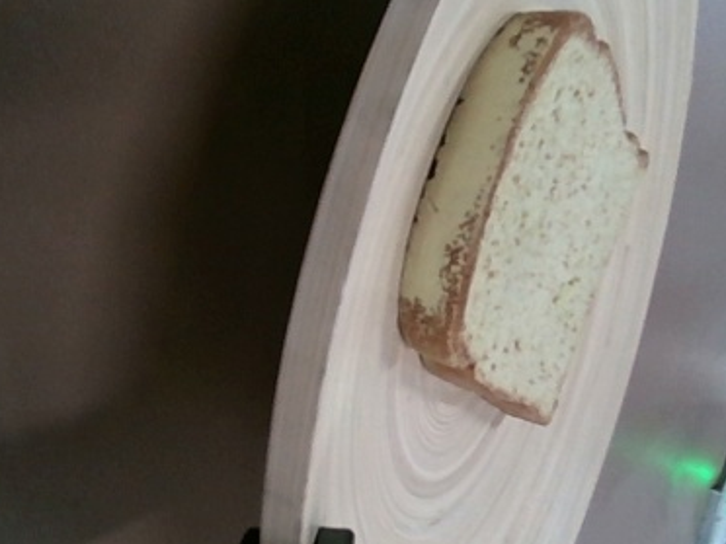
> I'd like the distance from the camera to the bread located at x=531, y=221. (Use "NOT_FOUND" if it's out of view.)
From the viewpoint of this photo, the bread located at x=531, y=221 is 19.8 centimetres away.
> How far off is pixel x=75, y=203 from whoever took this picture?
Seen from the camera, pixel x=75, y=203 lies at a depth of 14.8 centimetres.
